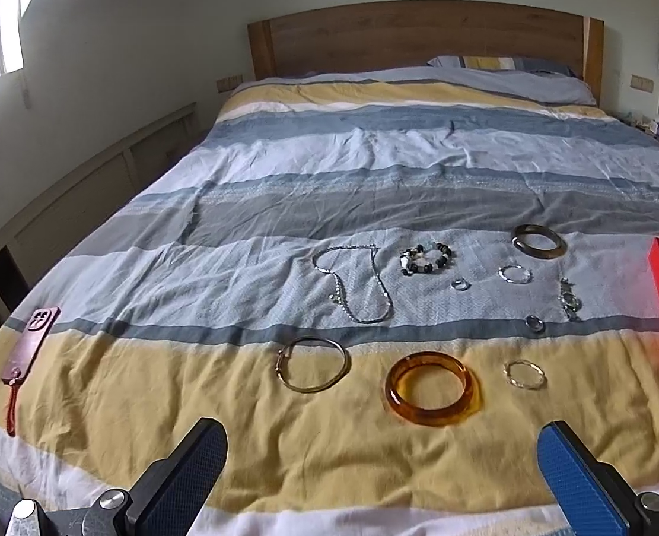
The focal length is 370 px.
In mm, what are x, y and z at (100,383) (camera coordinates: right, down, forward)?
(-277, 122, 356)

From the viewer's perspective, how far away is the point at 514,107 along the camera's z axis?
1172 mm

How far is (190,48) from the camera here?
176.9cm

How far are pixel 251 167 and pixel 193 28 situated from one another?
1.562 m

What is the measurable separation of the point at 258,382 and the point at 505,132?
93.7cm

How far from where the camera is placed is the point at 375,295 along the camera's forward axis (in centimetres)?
40.4

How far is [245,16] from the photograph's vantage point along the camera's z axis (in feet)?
5.362

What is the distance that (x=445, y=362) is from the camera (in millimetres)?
308

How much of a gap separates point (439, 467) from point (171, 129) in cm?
210.8

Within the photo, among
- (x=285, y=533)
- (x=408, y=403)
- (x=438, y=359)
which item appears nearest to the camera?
(x=285, y=533)

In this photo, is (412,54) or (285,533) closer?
(285,533)

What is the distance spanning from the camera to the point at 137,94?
4.959ft

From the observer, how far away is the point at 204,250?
551mm

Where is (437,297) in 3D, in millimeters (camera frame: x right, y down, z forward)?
(117, 31, 386)

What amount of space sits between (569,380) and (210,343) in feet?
1.200

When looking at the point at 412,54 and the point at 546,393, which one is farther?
the point at 412,54

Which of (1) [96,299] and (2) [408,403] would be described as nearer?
(2) [408,403]

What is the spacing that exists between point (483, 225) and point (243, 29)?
1888 mm

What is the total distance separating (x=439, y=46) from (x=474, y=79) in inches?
13.80

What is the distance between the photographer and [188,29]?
169.5 centimetres

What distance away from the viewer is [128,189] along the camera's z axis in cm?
153.9

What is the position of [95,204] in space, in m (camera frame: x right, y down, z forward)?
(-1.015, -0.303, 1.333)

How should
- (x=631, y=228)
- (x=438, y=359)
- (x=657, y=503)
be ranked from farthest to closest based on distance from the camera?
(x=631, y=228), (x=438, y=359), (x=657, y=503)
